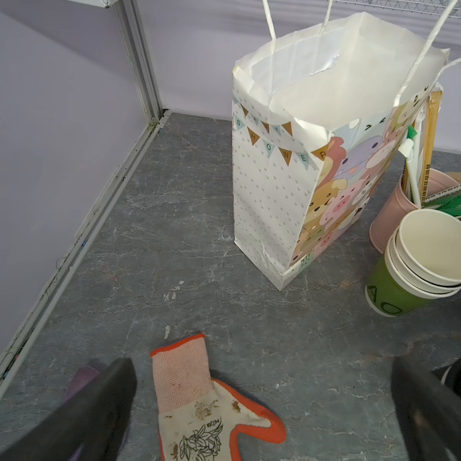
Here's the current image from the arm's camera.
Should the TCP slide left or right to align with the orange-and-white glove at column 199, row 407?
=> left
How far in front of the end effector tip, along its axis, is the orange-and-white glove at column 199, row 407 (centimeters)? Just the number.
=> 11.5
